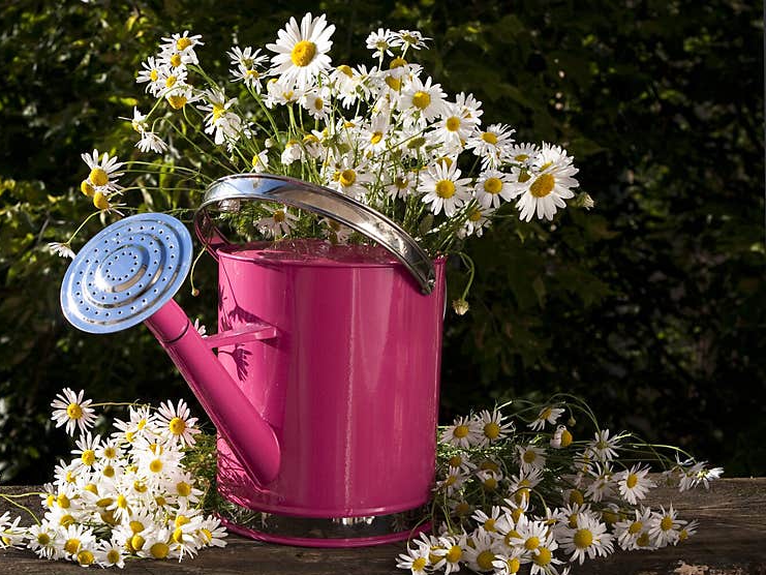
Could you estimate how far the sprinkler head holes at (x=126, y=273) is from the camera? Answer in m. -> Looks like 1.012 m.
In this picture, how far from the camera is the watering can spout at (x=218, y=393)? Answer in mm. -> 1045 mm.
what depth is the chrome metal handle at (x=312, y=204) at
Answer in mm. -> 1011 mm.
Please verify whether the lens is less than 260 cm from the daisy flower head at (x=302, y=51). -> yep
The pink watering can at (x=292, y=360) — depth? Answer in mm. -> About 1060 mm.
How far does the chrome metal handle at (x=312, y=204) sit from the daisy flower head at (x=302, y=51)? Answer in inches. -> About 4.4 in.
